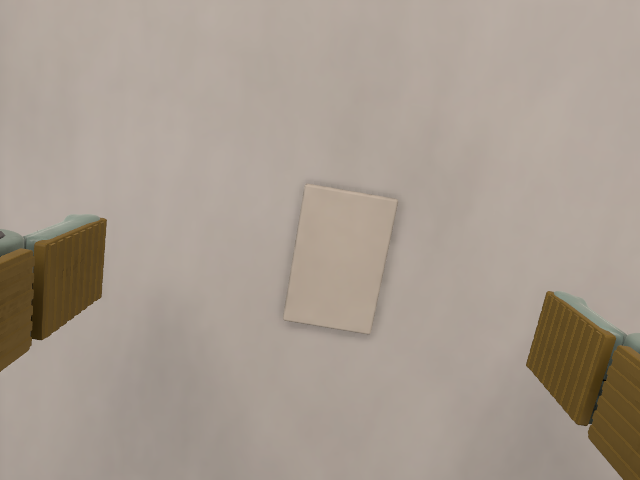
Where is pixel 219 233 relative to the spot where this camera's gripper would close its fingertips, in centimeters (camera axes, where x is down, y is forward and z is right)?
(-2.5, 5.1, -5.0)

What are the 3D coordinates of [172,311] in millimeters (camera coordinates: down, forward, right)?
(36, 260, -74)

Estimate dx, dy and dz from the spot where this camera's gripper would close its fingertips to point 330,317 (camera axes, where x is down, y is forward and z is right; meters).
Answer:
(0.017, 0.057, 0.004)

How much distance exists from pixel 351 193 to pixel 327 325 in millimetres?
67

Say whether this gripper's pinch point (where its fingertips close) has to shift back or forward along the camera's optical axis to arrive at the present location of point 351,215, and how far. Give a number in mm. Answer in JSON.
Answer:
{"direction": "forward", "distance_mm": 45}

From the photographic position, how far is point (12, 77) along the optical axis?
23.5 centimetres

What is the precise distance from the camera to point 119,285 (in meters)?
0.26

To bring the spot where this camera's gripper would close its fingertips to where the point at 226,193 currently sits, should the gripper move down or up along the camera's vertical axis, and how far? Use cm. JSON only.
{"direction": "up", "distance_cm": 4.4}

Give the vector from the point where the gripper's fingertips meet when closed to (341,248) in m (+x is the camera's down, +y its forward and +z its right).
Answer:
(-0.017, 0.049, 0.009)

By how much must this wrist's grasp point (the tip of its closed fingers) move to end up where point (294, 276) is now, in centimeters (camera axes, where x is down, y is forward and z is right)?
(-0.4, 5.2, -1.3)

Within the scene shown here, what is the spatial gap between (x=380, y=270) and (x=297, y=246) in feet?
0.14

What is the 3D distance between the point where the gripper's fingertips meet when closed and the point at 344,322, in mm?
62

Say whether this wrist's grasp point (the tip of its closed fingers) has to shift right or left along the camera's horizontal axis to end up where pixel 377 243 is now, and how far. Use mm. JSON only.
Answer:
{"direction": "right", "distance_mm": 27}

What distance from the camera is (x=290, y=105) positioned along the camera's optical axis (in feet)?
0.77

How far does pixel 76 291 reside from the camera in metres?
0.18

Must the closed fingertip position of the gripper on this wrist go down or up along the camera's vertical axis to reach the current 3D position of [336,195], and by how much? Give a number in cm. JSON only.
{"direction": "up", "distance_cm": 4.2}

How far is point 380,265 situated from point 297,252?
41mm

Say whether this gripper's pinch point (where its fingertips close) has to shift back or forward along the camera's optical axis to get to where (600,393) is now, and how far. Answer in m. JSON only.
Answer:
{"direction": "back", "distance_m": 0.033}

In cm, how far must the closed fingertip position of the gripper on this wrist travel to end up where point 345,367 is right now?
8.1

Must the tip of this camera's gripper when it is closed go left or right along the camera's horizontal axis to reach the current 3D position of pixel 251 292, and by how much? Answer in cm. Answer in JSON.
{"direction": "left", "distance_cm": 3.5}
